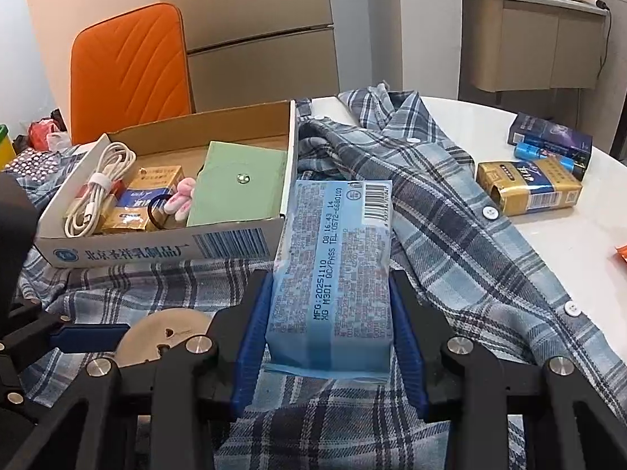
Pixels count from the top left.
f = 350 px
Consider the yellow carton at 527,192. Is the light blue tissue packet at 335,272 to its right or its left in the image?
left

Which way must the shirt at 470,249 move to reach the orange chair at 125,74, left or right?
left

answer left or right: which way must the dark blue box at 549,136 move to be horizontally centred in the image?
left

To head to the light blue tissue packet at 335,272, should the yellow carton at 527,192 move down or up in the image?
down

Is the measured width of the light blue tissue packet at 335,272 below 17 millimetres?
no

Moving the orange chair at 125,74 toward the light blue tissue packet at 335,272: up or down, as seen in the picture?
down

Considering only the image's vertical axis, to reach the orange chair at 125,74, which way does the shirt at 470,249 need to move?
up

